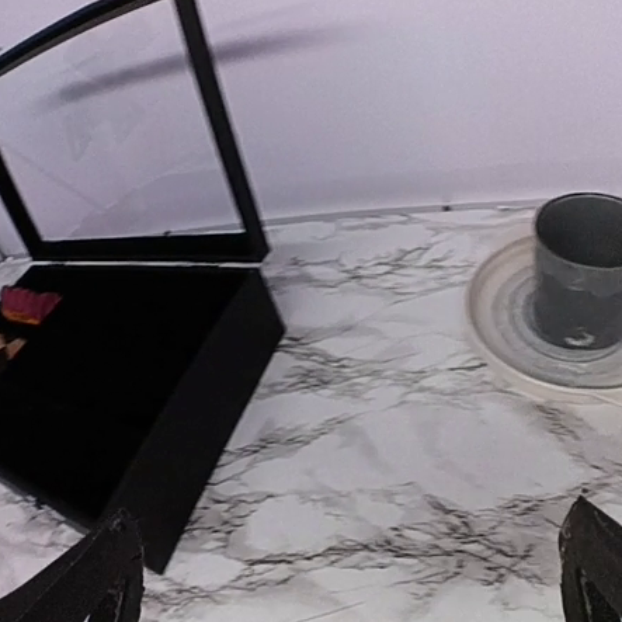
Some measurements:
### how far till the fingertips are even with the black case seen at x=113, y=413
21.1 centimeters

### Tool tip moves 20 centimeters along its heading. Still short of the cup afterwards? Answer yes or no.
yes

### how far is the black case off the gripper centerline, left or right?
18.2 centimeters to the left

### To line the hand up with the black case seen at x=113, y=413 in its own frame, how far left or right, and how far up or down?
18.2 centimeters to the left, then 14.5 centimeters down

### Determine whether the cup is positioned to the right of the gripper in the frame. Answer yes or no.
yes

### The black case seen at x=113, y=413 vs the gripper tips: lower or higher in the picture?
higher

